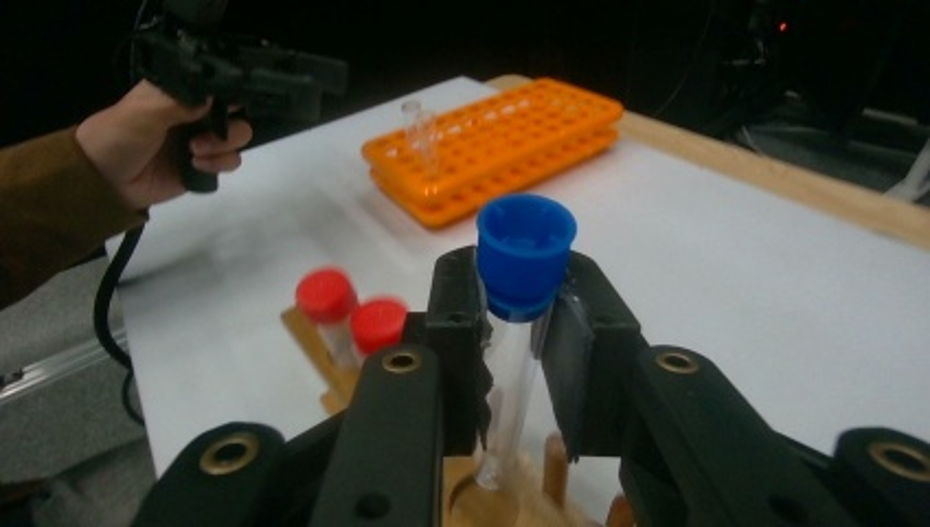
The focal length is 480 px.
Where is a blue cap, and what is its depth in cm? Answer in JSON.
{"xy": [527, 227], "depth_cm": 8.7}
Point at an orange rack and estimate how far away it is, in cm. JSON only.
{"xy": [505, 141], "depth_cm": 43.9}
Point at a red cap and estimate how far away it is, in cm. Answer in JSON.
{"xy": [327, 301], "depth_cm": 17.0}
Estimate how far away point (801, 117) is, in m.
1.796
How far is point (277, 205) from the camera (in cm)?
48.3
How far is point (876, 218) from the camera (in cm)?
41.0
